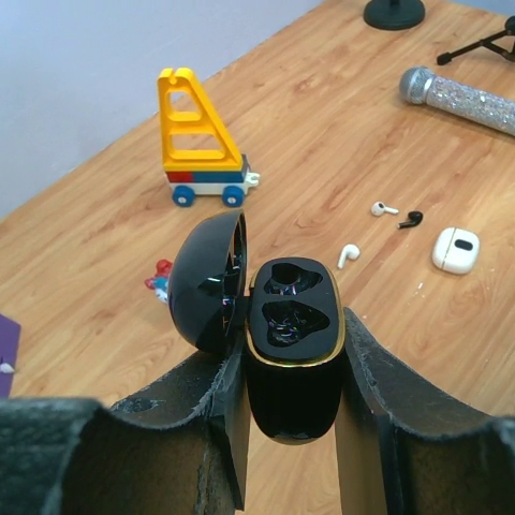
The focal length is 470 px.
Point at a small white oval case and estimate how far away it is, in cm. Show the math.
Location: (455, 249)
Opposite edges: (435, 245), (476, 256)
Size in pixels = √((476 − 435)² + (256 − 245)²) = 42 px
Actual size ≈ 4.3 cm
Depth = focal length × actual size ÷ size in pixels = 470 × 4.3 ÷ 42 = 48.1 cm
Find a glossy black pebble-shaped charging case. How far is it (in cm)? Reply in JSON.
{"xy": [293, 370], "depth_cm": 9.5}
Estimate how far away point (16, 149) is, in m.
0.583
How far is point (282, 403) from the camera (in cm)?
10.1
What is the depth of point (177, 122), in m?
0.504
